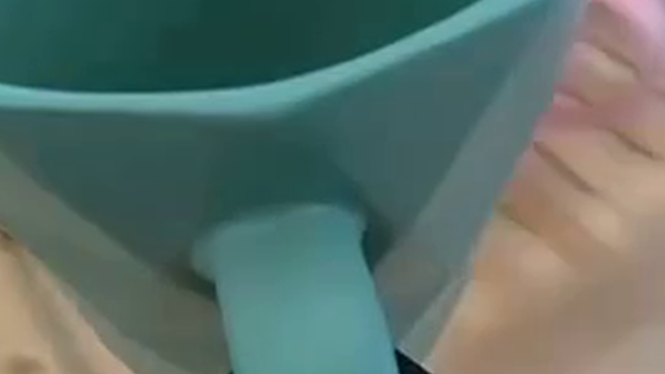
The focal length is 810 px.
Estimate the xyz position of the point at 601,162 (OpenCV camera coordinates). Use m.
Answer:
(0.088, -0.008, 0.278)

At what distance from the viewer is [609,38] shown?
0.315m

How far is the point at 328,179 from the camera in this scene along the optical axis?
0.249 ft

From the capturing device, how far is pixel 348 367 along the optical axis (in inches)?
2.81

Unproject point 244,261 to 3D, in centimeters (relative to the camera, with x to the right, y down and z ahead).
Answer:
(-0.8, 0.7, 7.5)

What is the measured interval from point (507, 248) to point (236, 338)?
0.191 meters

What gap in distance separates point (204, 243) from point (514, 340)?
1.206 feet

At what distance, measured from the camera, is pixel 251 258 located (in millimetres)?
75

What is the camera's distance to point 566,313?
43.5 centimetres

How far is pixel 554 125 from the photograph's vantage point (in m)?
0.287

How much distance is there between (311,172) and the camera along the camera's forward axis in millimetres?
74

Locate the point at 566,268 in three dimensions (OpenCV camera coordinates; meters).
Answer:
(0.070, 0.025, 0.252)

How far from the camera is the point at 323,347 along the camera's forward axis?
7.2 centimetres

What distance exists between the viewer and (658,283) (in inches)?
17.62
